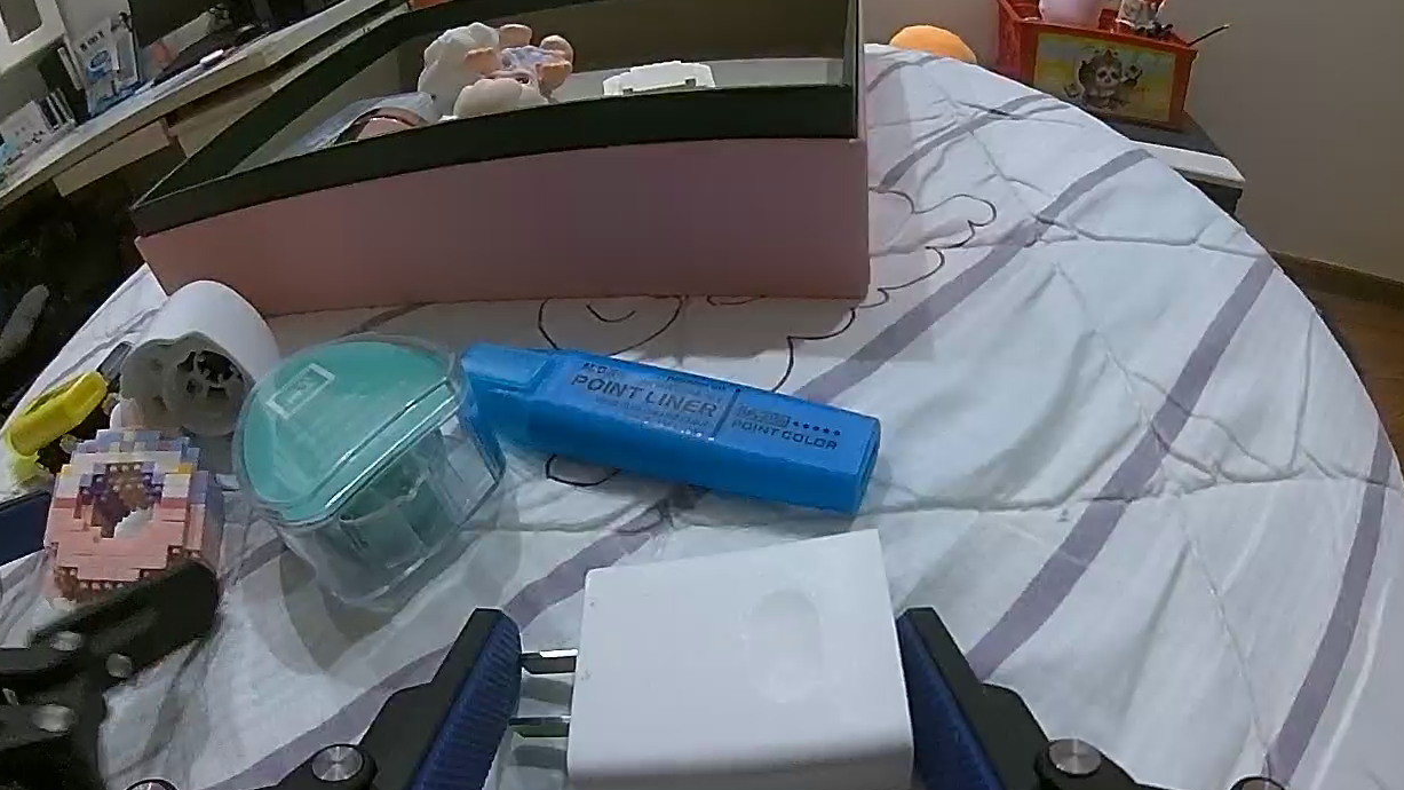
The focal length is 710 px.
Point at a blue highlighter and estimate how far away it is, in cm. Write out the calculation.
Location: (588, 408)
Edges: (655, 477), (676, 371)
Span in the image = sqrt((676 - 655)**2 + (477 - 371)**2) = 108 px
True span ~ 2.3 cm
Depth = focal length * true span / span in the image = 710 * 2.3 / 108 = 15.1 cm
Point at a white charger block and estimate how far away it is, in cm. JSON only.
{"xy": [735, 681], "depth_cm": 9.5}
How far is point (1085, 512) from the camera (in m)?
0.124
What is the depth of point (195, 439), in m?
0.172
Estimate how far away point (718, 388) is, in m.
0.147
